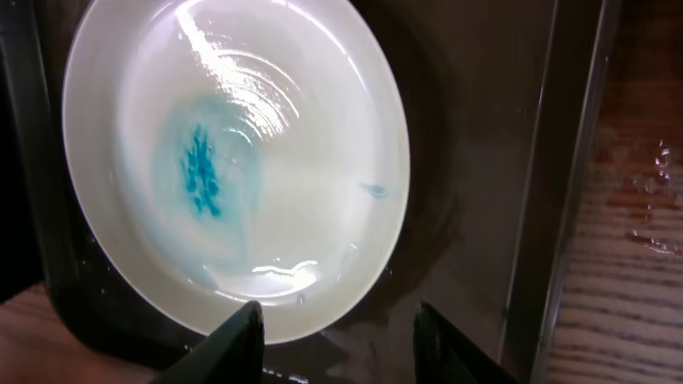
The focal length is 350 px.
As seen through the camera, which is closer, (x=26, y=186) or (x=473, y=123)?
(x=473, y=123)

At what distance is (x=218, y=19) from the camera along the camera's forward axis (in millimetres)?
163

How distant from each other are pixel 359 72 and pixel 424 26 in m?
0.03

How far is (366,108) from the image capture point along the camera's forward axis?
15.0 cm

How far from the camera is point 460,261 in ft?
0.51

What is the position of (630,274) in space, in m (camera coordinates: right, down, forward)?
(0.115, 0.033, 0.135)

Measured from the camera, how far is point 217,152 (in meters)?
0.18

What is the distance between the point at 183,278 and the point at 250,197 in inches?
2.77

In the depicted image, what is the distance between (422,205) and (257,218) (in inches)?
3.29

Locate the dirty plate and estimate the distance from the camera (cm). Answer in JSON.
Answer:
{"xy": [321, 181], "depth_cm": 16.4}

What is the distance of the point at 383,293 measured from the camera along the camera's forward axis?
16.9 centimetres

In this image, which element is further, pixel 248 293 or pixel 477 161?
pixel 248 293

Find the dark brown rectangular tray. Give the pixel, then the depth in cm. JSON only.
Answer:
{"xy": [480, 160], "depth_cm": 14.2}

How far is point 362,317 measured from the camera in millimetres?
176

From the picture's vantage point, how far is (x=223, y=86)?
0.561 ft

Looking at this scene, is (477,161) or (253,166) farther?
(253,166)

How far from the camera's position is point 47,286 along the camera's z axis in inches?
9.29

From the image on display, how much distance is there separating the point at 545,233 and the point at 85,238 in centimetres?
27.0

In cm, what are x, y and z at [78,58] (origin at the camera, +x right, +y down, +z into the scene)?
(-13.3, -6.8, 17.5)
